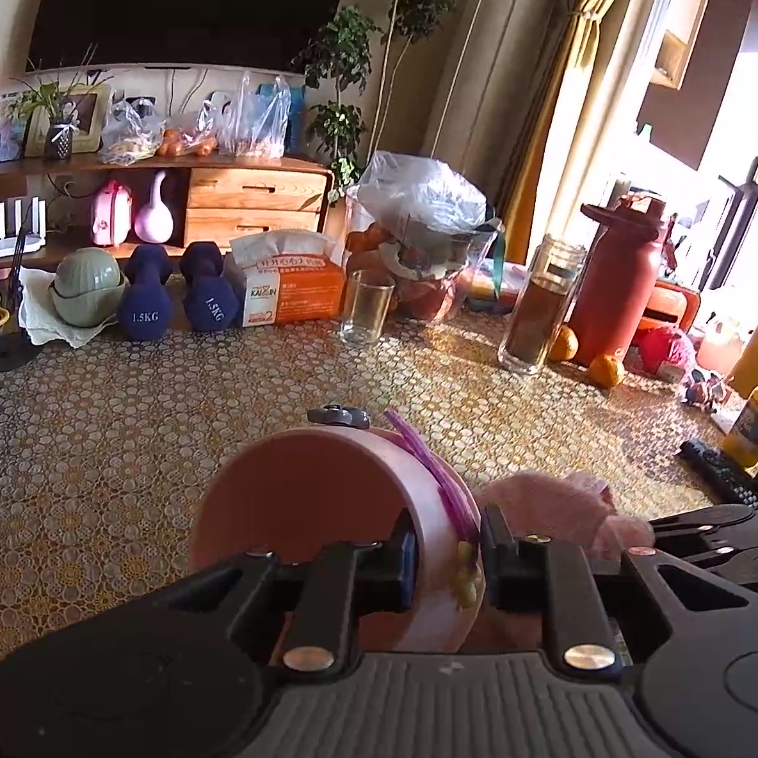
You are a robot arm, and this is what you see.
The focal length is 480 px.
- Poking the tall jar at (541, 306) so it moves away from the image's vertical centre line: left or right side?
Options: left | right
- left
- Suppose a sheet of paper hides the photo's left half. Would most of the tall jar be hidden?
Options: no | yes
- no
